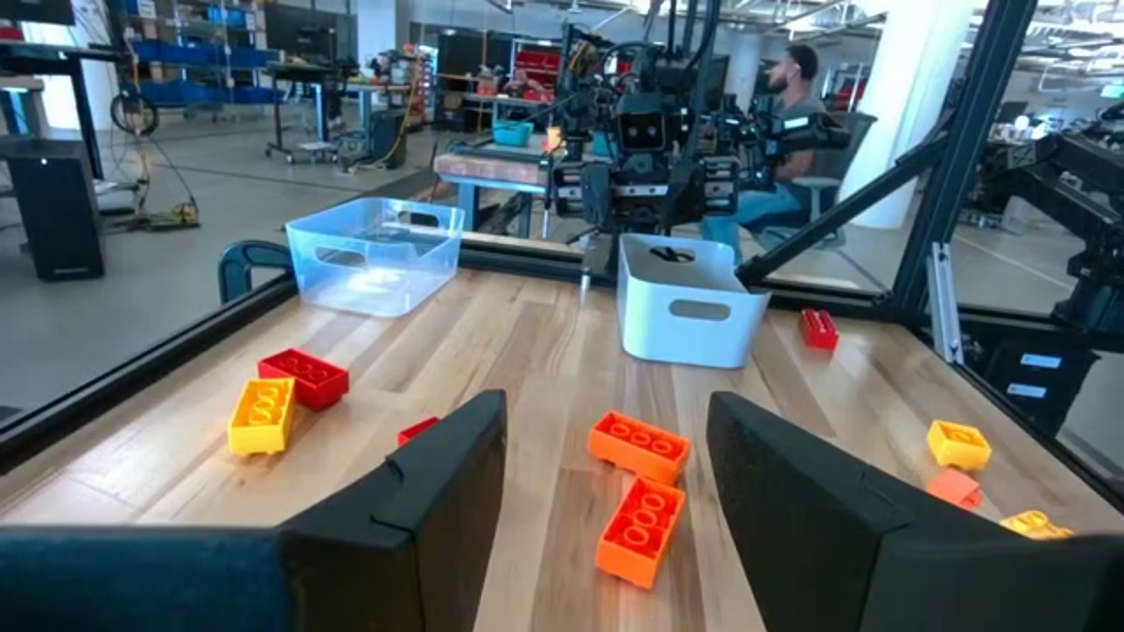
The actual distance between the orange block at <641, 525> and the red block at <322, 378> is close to 26.4 centimeters.
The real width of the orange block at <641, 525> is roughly 3.3 centimeters.
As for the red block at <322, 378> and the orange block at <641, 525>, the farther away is the red block.
